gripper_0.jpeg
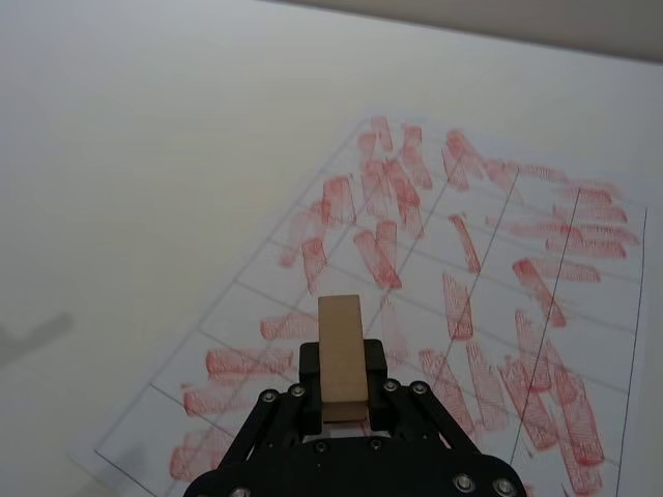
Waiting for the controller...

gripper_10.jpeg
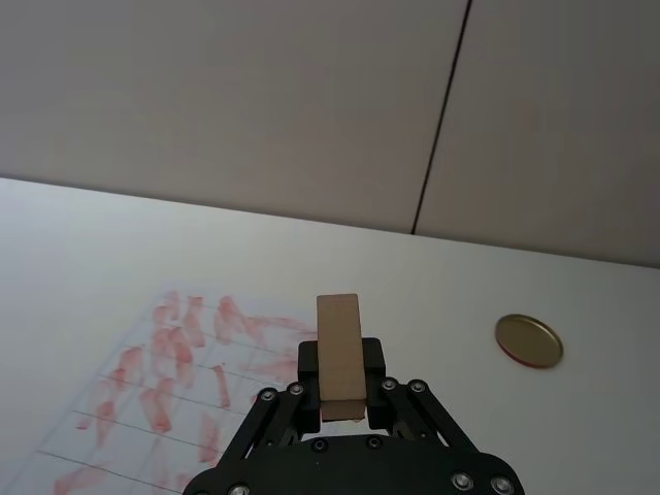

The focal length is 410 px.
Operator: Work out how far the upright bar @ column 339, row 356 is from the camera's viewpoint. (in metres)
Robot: 0.162
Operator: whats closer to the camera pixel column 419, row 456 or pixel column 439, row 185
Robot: pixel column 419, row 456
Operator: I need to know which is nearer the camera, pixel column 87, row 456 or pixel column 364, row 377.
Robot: pixel column 364, row 377
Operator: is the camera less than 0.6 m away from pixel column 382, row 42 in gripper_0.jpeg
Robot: yes
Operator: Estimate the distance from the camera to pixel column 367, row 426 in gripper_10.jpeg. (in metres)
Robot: 0.302
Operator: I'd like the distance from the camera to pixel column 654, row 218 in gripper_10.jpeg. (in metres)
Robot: 0.481
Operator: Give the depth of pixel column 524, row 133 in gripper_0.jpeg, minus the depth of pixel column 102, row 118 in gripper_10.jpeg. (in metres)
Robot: -0.196
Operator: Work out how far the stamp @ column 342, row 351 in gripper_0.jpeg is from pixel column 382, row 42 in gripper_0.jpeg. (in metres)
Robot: 0.313
